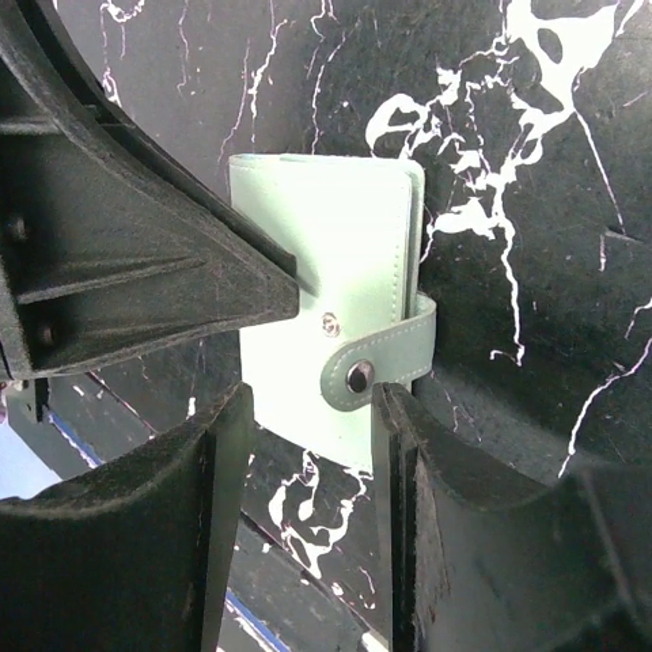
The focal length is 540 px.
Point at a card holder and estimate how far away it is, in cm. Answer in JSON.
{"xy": [344, 213], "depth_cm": 16.3}
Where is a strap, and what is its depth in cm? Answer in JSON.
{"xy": [398, 352], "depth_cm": 16.3}
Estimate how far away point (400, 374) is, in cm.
16.8
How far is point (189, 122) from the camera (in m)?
0.215
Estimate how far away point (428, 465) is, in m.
0.087
